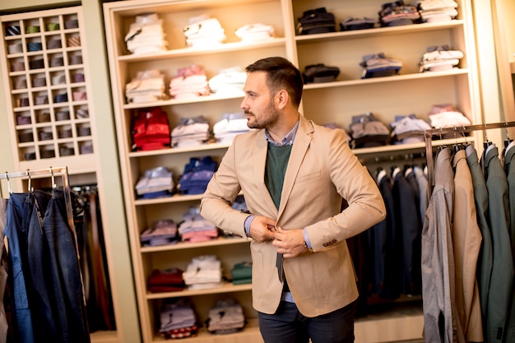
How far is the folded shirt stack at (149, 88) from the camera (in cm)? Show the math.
Opposite edges: (125, 86), (165, 86)
Physical size ≈ 26.7 cm
Size in the image = 165 − 125 = 40 px
Focal length ≈ 560 px
Distance = focal length × physical size / size in the image = 560 × 26.7 / 40 = 373.8 cm
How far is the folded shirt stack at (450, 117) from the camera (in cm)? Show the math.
Opposite edges: (430, 124), (470, 121)
Physical size ≈ 27.2 cm
Size in the image = √((470 − 430)² + (124 − 121)²) = 40 px
Distance = focal length × physical size / size in the image = 560 × 27.2 / 40 = 380.8 cm
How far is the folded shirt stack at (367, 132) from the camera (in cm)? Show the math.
Opposite edges: (349, 131), (390, 131)
Physical size ≈ 27.6 cm
Size in the image = 390 − 349 = 41 px
Distance = focal length × physical size / size in the image = 560 × 27.6 / 41 = 377.0 cm
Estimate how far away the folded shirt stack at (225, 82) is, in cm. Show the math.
Opposite edges: (208, 81), (245, 81)
Physical size ≈ 24.8 cm
Size in the image = 245 − 208 = 37 px
Distance = focal length × physical size / size in the image = 560 × 24.8 / 37 = 375.4 cm
